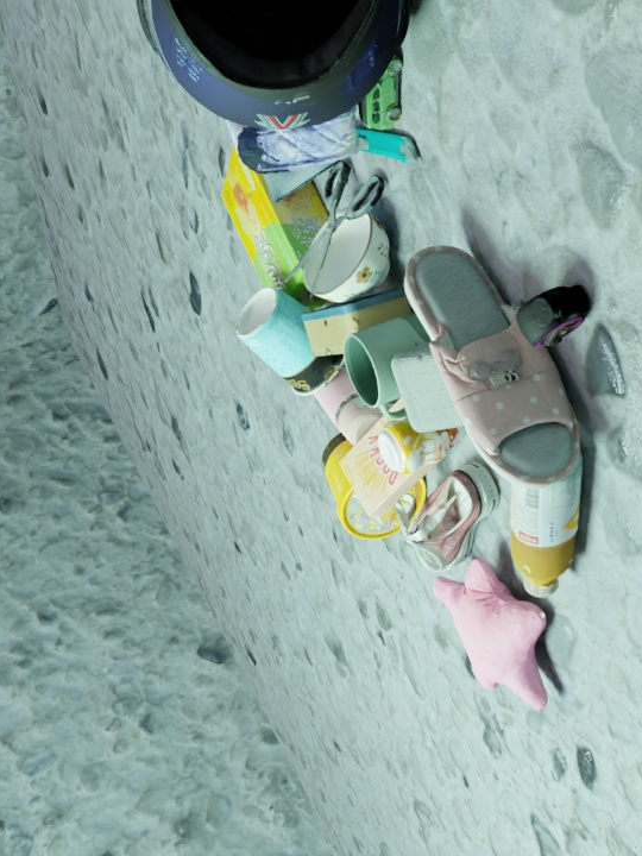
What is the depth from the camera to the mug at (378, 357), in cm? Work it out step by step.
Opposite edges: (396, 317), (396, 416)
Actual size parallel to the image plane ≈ 10.9 cm
Size in the image = 416 − 317 = 99 px
Focal length ≈ 1090 px
Depth = focal length × actual size ÷ size in the image = 1090 × 10.9 ÷ 99 = 120.0 cm
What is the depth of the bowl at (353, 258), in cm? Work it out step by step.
Opposite edges: (343, 218), (343, 303)
Actual size parallel to the image plane ≈ 9.9 cm
Size in the image = 303 − 218 = 85 px
Depth = focal length × actual size ÷ size in the image = 1090 × 9.9 ÷ 85 = 127.0 cm
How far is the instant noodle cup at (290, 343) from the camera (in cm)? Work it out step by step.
Opposite edges: (248, 299), (329, 380)
Actual size parallel to the image plane ≈ 14.7 cm
Size in the image = √((329 − 248)² + (380 − 299)²) = 115 px
Depth = focal length × actual size ÷ size in the image = 1090 × 14.7 ÷ 115 = 139.3 cm
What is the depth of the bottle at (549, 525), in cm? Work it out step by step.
Opposite edges: (580, 454), (537, 597)
Actual size parallel to the image plane ≈ 14.9 cm
Size in the image = √((580 − 537)² + (597 − 454)²) = 149 px
Depth = focal length × actual size ÷ size in the image = 1090 × 14.9 ÷ 149 = 109.0 cm
